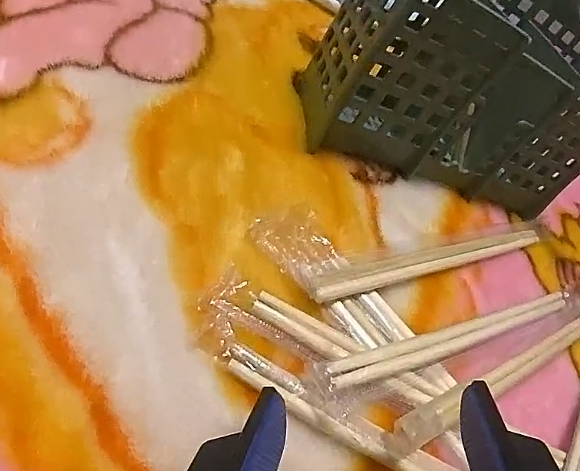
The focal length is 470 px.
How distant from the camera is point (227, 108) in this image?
230 mm

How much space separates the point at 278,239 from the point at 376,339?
0.06 metres

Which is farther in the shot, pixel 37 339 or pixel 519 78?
pixel 519 78

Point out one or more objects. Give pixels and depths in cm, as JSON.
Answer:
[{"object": "wrapped chopsticks", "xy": [413, 354], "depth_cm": 17.2}]

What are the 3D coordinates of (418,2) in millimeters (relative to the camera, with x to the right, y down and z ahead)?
(49, -98, 174)

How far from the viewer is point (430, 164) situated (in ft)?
0.84

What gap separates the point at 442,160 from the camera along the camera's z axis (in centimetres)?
25.7

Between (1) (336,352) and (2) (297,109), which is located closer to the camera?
(1) (336,352)

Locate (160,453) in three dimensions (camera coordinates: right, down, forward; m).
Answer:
(-0.039, 0.061, 0.122)

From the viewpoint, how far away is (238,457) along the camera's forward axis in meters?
0.09

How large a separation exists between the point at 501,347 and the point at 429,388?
0.211ft

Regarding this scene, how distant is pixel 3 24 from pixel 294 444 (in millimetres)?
251

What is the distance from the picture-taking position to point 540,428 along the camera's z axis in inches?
7.29

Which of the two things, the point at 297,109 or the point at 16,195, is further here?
the point at 297,109

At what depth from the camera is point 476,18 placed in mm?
181

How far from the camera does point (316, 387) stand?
0.15 m

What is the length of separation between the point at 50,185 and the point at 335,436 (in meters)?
0.14

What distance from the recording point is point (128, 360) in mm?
136
